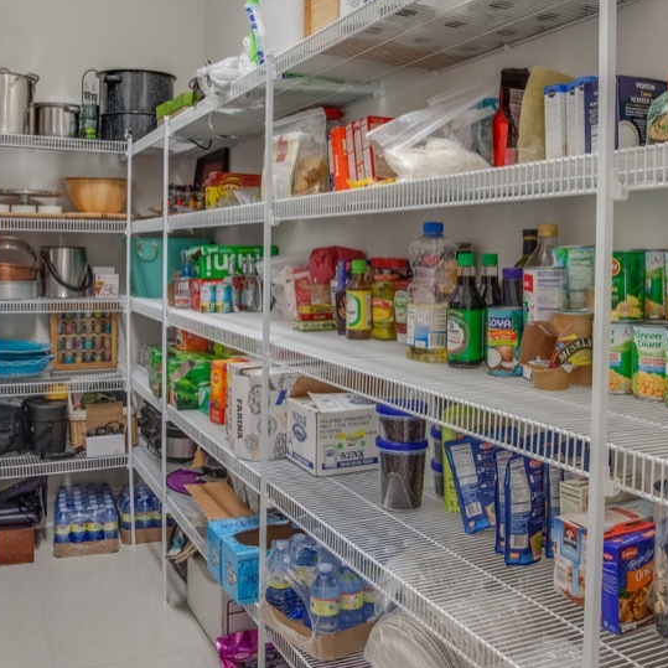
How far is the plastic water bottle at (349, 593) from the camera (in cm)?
193.5
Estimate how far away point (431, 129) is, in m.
1.666
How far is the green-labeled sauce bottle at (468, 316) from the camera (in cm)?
166.3
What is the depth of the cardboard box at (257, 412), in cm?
235.7
